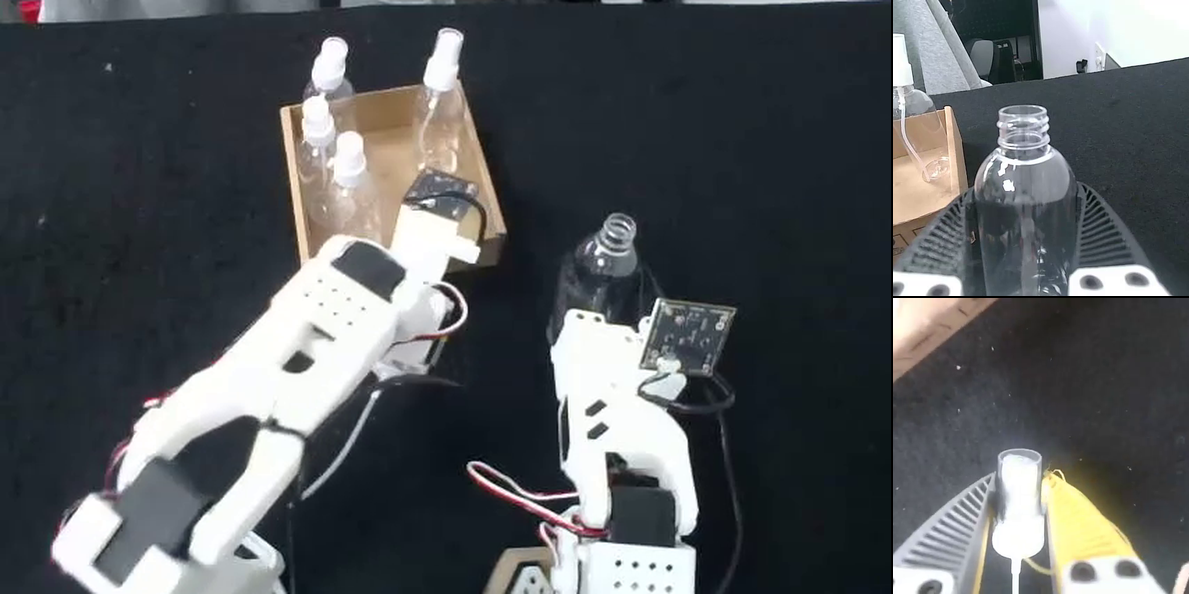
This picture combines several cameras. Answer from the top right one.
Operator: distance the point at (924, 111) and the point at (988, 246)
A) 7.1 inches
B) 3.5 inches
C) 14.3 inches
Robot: A) 7.1 inches
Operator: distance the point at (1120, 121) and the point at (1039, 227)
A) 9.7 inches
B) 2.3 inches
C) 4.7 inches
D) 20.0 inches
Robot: A) 9.7 inches
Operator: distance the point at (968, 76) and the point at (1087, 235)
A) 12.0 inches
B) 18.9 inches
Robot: B) 18.9 inches
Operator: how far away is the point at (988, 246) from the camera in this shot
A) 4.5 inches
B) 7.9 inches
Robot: A) 4.5 inches
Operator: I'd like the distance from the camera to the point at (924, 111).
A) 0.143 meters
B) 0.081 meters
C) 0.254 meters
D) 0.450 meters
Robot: C) 0.254 meters
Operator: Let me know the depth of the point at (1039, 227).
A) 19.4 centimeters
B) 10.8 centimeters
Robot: B) 10.8 centimeters
